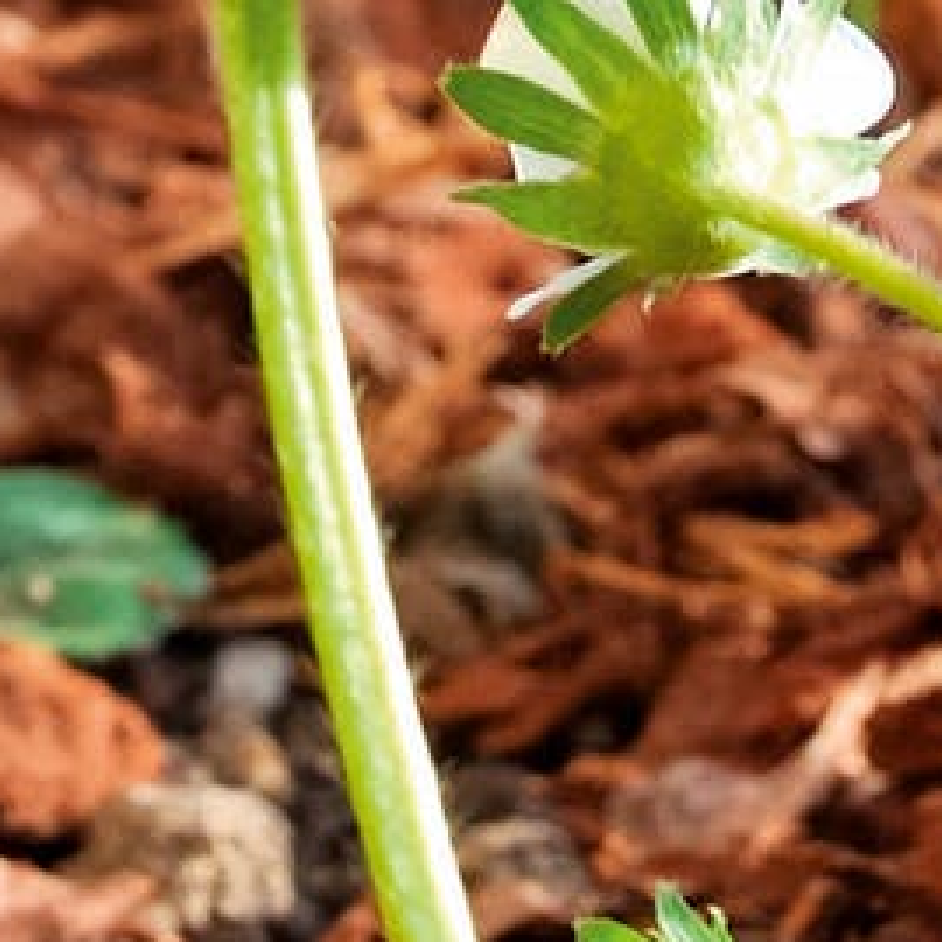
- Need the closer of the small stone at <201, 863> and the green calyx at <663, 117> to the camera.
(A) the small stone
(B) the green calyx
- (B)
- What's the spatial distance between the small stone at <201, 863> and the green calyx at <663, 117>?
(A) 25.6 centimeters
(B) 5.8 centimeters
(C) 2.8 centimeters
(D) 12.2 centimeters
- (D)
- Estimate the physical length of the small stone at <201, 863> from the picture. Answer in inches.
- 0.7 inches
